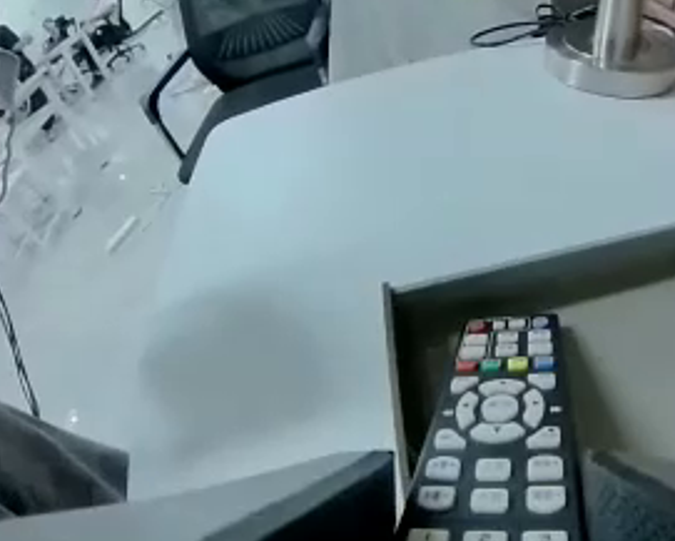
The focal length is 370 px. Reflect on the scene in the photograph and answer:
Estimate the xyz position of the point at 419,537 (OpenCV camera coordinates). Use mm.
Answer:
(16, 67, 84)

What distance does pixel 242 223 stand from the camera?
0.327 m

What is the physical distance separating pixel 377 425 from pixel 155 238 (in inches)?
78.63

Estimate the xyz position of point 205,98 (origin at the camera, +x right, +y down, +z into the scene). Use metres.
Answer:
(-1.060, -1.272, 2.898)

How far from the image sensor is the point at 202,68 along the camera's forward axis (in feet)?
4.270

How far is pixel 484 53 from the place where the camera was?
37.9 centimetres

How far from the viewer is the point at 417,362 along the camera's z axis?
18.9 cm

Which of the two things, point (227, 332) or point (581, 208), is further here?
point (227, 332)

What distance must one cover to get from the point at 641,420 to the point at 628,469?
3.93 inches

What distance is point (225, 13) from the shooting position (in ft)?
3.861

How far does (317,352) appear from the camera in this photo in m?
0.225

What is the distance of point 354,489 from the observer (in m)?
0.080

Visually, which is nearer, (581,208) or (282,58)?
(581,208)

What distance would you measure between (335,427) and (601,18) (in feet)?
1.348

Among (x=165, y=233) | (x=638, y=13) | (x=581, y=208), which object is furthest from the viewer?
(x=165, y=233)

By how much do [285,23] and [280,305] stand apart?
1242 mm

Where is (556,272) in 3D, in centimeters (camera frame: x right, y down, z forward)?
(10.5, 0.1, 16.2)

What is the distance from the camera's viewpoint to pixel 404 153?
0.306m

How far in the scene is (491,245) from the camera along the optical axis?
0.219 m

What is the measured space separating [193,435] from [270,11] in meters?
1.318

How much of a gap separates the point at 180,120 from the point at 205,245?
2.898m

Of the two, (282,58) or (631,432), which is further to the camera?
(282,58)

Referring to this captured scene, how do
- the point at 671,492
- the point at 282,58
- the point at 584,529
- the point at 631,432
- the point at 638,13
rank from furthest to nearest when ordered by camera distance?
the point at 282,58 → the point at 638,13 → the point at 631,432 → the point at 584,529 → the point at 671,492
